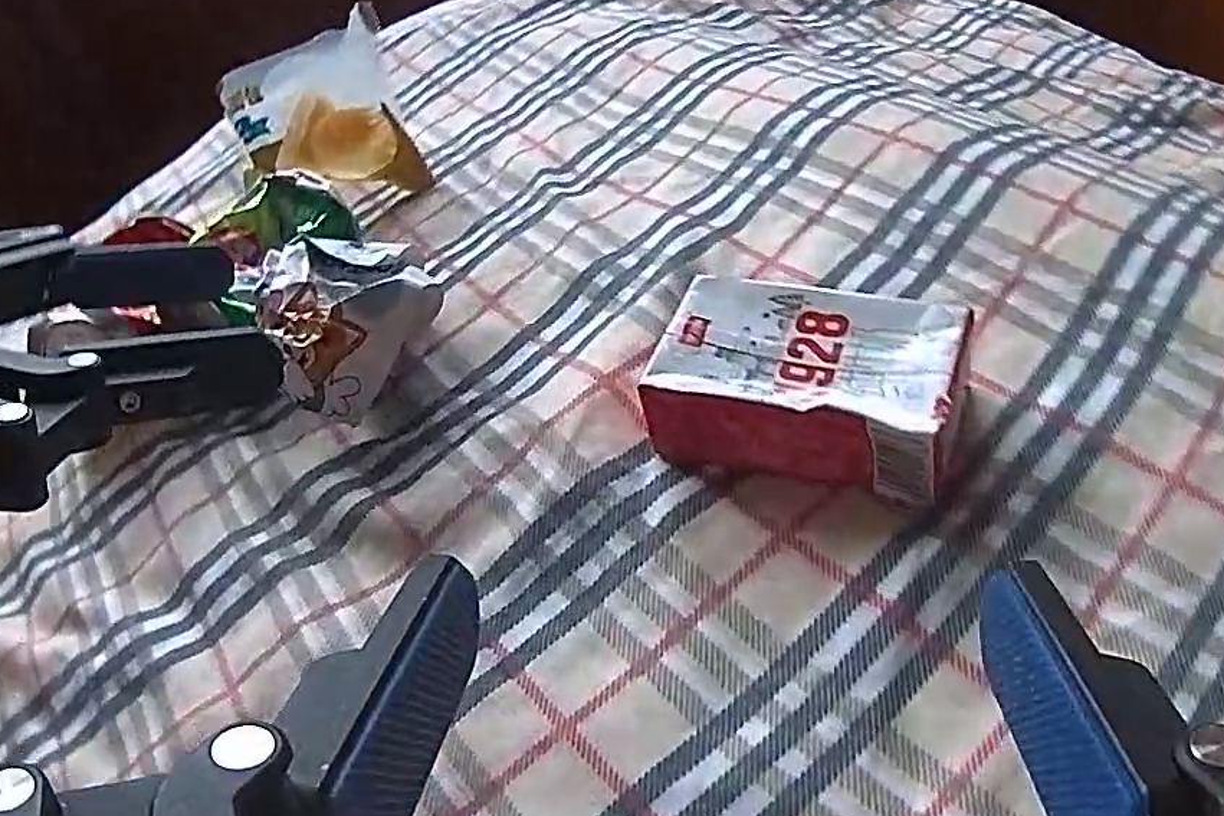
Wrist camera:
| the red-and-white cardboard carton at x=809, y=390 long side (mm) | 85 |
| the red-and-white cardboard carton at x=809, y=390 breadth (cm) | 5.4 |
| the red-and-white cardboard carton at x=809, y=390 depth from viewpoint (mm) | 230 |
